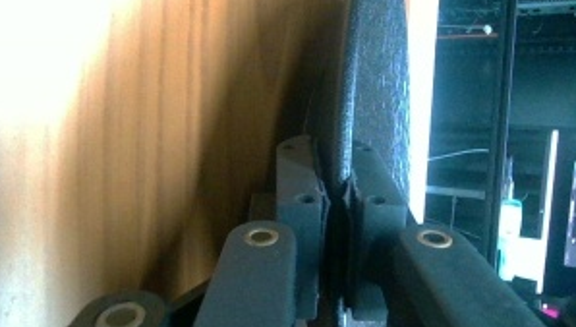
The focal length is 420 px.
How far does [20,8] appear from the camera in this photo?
0.072 meters

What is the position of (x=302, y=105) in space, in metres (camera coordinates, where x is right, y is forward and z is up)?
(0.006, 0.168, 0.023)

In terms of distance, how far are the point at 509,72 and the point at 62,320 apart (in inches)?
47.18

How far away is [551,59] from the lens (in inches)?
64.50

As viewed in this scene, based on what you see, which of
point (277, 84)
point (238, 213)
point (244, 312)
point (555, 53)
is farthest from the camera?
point (555, 53)

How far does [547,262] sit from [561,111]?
1.921 feet

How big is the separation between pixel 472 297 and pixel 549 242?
1.658 meters

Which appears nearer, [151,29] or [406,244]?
[406,244]

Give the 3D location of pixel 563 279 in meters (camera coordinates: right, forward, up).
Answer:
(0.946, 1.432, -0.399)

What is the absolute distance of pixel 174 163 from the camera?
0.106m

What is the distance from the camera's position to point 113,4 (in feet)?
0.287

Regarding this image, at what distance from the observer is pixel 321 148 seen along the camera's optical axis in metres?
0.107

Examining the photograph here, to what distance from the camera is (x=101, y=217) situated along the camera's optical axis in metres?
0.089

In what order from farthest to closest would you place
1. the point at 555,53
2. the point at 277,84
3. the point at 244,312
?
the point at 555,53 > the point at 277,84 > the point at 244,312

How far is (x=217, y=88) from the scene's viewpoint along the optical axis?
11.9cm

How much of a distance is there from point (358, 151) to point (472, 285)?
49mm

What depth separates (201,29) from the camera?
111 mm

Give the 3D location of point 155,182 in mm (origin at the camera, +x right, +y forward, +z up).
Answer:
(-32, 101, -5)

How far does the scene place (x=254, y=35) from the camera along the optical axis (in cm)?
13.4

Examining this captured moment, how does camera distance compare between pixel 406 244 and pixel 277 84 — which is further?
pixel 277 84

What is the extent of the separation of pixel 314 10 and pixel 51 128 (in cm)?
12.1

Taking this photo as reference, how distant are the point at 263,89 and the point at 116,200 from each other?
0.066 meters
